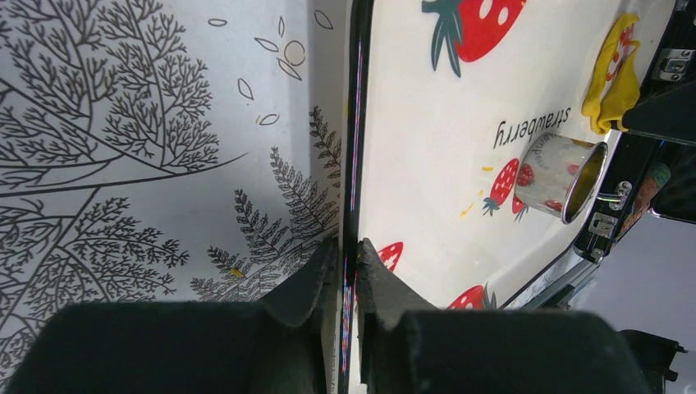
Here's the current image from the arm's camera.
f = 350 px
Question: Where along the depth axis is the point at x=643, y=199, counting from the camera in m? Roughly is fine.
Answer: about 0.45m

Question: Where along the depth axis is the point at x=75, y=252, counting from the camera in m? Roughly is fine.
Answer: about 0.09m

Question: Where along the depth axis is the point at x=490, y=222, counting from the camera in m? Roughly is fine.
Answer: about 0.25m

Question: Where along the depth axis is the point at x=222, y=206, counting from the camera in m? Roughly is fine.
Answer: about 0.11m

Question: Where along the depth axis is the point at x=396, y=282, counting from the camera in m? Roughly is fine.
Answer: about 0.09m

